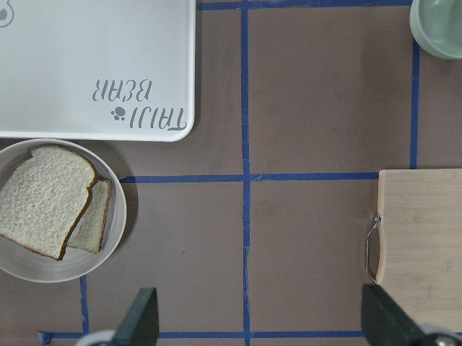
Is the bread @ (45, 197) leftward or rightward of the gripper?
For the bread @ (45, 197), it's left.

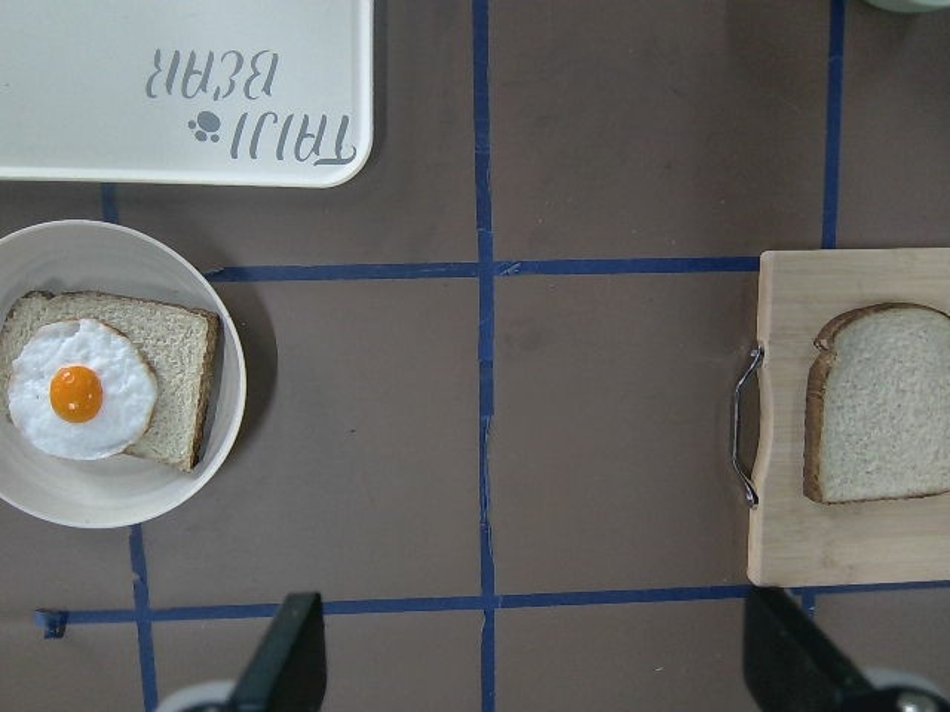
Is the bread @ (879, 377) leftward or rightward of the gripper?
For the bread @ (879, 377), it's right.

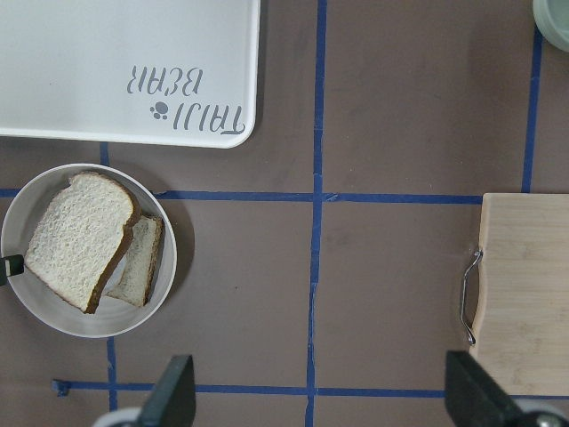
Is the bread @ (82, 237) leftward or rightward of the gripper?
For the bread @ (82, 237), it's left.

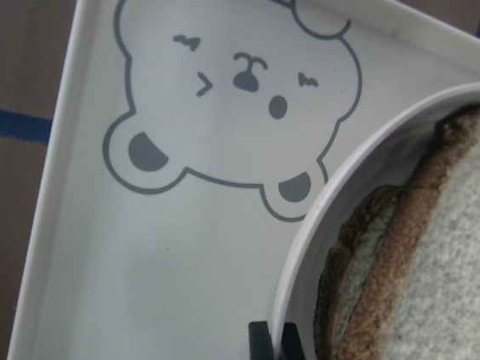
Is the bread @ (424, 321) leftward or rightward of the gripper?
For the bread @ (424, 321), it's right.

